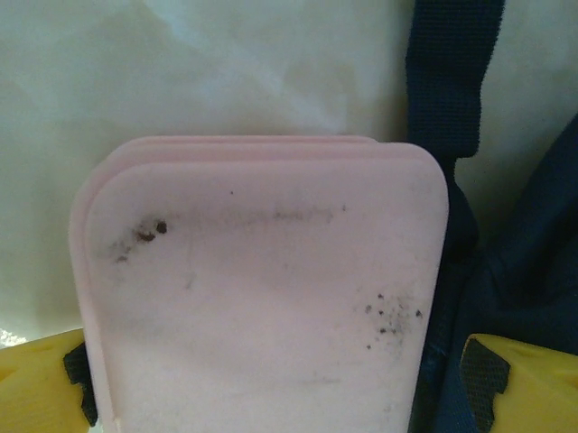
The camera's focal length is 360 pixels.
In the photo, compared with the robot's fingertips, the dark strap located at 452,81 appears higher.
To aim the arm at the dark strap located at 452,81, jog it 4.7 cm to the right and 6.3 cm up.
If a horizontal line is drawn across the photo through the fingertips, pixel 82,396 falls below it.
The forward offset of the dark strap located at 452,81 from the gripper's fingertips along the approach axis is 3.8 cm.
